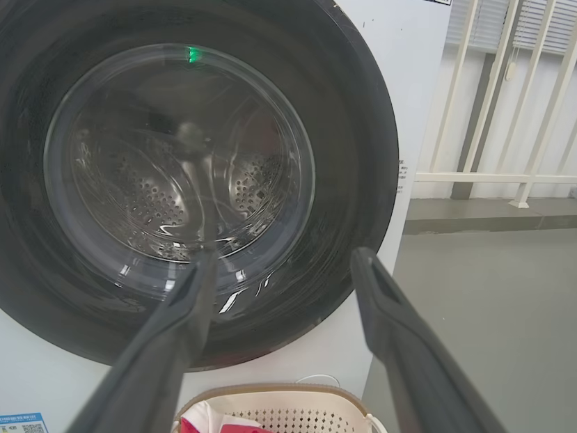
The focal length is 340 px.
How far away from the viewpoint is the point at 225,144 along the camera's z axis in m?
0.411

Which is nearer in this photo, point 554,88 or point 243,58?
point 243,58

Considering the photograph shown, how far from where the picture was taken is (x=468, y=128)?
55.50 inches

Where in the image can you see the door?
[179,170]

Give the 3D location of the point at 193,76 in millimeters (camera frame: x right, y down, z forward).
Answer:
(-100, -147, 359)

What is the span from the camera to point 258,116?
39.6cm

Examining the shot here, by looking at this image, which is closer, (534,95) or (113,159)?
(113,159)

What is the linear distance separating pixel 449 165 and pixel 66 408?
1507 mm

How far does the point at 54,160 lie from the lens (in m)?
0.355

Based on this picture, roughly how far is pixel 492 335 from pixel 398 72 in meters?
0.890

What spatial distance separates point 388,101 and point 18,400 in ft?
1.956

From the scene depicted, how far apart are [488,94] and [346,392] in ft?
4.395

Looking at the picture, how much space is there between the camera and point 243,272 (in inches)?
17.96

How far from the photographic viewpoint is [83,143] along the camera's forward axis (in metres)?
0.371

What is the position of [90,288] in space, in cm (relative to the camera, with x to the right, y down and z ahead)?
(-23.7, 8.6, 39.5)

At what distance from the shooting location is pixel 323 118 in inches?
14.90

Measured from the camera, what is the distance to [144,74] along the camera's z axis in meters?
0.349

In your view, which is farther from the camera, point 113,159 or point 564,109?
point 564,109
